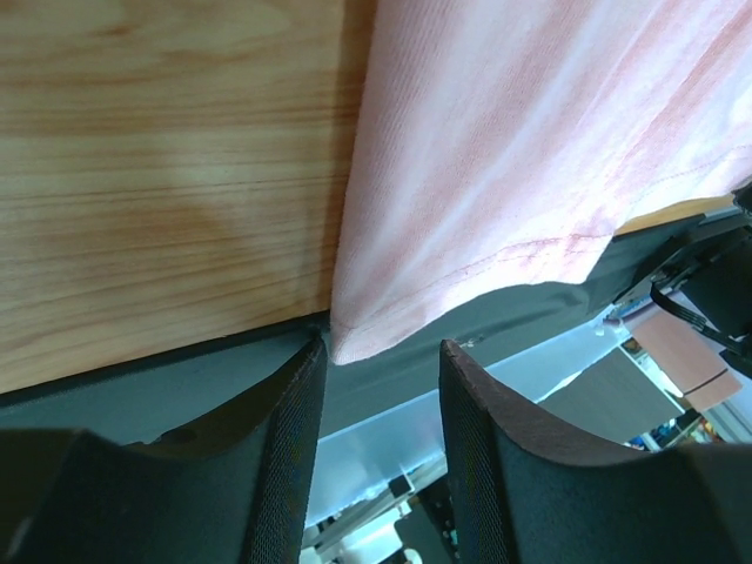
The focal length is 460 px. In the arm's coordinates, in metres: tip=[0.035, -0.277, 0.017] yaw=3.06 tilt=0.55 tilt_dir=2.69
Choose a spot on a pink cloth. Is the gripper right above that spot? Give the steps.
Pink cloth: pixel (525, 126)
Going straight down, the gripper lands at: (379, 347)
Offset right in the image ≈ 0.040 m
Offset up in the image ≈ 0.071 m
Image right, in the arm's axes = (cos(yaw), sin(yaw)) = (cos(3.06), sin(3.06)) = (-0.997, 0.082)
Image up, in the arm's axes = (-sin(yaw), cos(yaw)) = (-0.082, -0.997)
Move = offset right · image right + offset up · image up = 0.040 · (-0.997, 0.082) + 0.071 · (-0.082, -0.997) = (-0.046, -0.068) m
Target = tip + move = (0.035, -0.277) + (-0.046, -0.068) = (-0.011, -0.345) m
Length of the move = √((-0.046)² + (-0.068)²) = 0.082 m
Lined up (within 0.02 m)? 0.082 ≥ 0.02, so no
